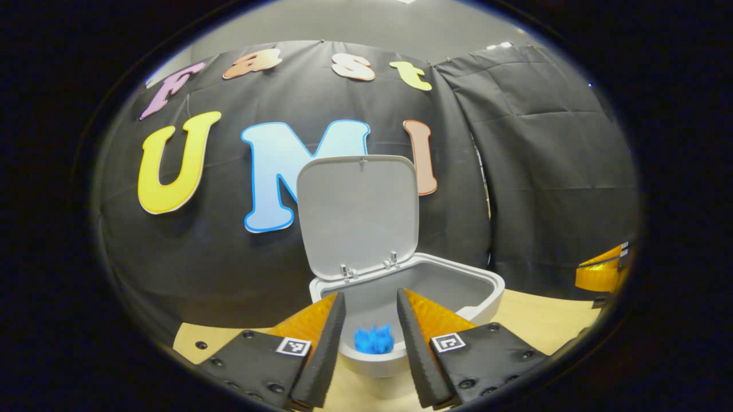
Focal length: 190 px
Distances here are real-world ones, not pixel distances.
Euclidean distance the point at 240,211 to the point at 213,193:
0.101 m
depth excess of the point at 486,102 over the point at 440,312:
0.602 m
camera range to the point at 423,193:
0.640 m
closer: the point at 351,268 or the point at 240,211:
the point at 351,268
